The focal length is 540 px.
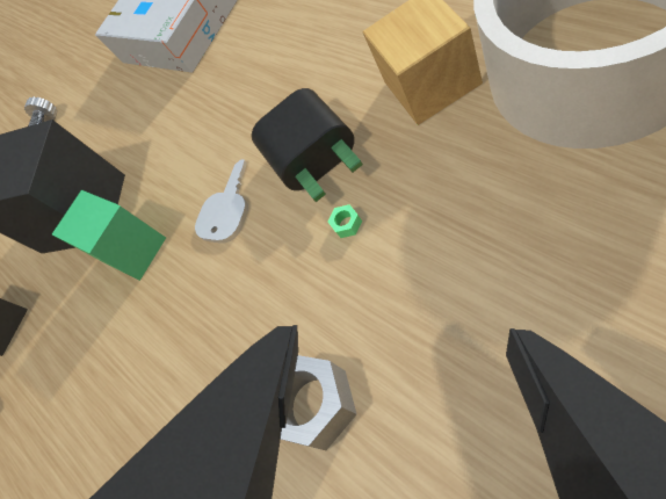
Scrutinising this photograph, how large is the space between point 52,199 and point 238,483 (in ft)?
0.776

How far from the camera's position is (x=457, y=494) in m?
0.188

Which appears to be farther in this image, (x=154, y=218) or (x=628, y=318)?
(x=154, y=218)

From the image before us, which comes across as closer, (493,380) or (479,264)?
(493,380)

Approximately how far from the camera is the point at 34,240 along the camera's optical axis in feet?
1.035

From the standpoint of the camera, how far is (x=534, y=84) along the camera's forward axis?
20.4 cm

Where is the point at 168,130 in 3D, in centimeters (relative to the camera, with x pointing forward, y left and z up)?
(33.6, 10.0, 7.2)

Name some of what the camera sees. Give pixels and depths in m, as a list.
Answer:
- block [425,55]: 0.232 m
- nut [332,407]: 0.201 m
- key [224,210]: 0.284 m
- charger [304,142]: 0.255 m

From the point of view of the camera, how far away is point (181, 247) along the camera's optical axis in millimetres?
290

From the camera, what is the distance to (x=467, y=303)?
0.216 m

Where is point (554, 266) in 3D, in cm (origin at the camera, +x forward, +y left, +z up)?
(20.9, -8.6, -0.7)

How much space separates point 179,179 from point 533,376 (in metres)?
0.238

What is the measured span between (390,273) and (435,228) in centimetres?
2.8

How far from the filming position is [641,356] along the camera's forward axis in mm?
184

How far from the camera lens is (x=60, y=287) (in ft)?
1.026

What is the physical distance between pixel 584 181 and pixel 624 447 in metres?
0.142

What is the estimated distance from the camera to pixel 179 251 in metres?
0.289
